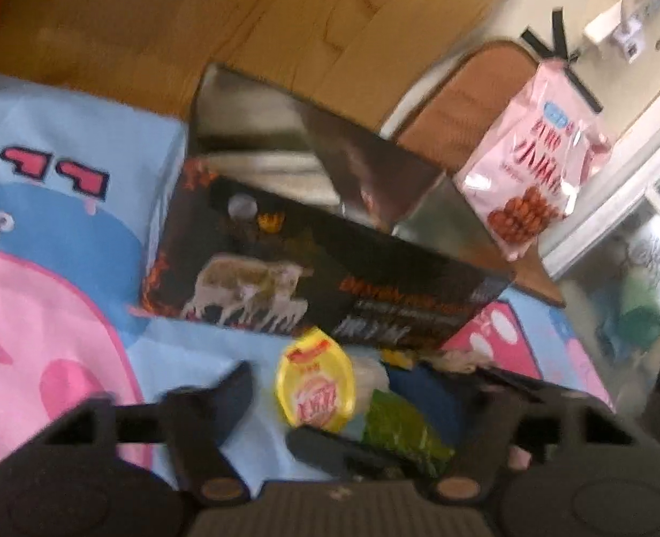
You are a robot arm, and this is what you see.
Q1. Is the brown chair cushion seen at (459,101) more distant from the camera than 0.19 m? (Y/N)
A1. Y

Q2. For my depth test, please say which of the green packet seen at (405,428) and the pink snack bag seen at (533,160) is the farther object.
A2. The pink snack bag

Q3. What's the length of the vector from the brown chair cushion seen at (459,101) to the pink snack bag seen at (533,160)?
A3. 0.104 m

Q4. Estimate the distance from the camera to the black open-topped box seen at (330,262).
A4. 0.175 m

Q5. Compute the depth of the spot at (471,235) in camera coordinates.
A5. 0.244 m

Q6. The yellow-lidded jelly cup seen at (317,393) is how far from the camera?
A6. 0.170 m

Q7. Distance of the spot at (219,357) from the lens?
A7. 0.180 m

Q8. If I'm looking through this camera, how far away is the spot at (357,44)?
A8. 0.333 m

